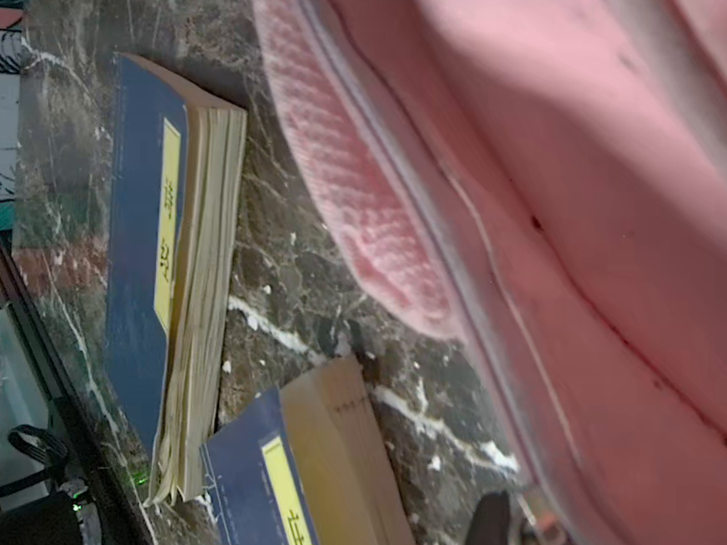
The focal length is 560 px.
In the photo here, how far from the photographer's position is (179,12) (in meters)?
0.303

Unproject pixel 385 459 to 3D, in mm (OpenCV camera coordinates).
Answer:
(11, 61, 211)

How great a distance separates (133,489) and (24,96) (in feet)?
1.044

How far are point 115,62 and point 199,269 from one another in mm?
144

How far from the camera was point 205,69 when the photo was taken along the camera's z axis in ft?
0.945

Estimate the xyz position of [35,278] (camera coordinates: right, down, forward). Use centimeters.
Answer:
(-26.3, -0.2, 57.5)

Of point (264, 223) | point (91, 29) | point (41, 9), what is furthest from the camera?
point (41, 9)

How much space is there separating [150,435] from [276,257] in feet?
0.447

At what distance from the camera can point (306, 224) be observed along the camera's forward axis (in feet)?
0.772

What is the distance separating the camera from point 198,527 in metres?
0.353

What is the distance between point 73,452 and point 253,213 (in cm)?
30.1

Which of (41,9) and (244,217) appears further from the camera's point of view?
(41,9)

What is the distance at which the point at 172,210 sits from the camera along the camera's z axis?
0.937 feet

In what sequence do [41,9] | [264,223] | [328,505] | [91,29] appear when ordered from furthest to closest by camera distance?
[41,9], [91,29], [264,223], [328,505]

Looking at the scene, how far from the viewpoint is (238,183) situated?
27.2 cm

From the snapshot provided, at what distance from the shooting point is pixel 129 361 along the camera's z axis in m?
0.376

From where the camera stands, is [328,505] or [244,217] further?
[244,217]

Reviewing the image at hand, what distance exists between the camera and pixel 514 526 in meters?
0.083

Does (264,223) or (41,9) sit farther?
(41,9)

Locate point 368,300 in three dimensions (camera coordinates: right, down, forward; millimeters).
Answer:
(4, 9, 210)

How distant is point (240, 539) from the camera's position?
288 mm

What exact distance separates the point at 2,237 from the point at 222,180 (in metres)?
0.485

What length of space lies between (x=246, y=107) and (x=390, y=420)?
0.141 metres
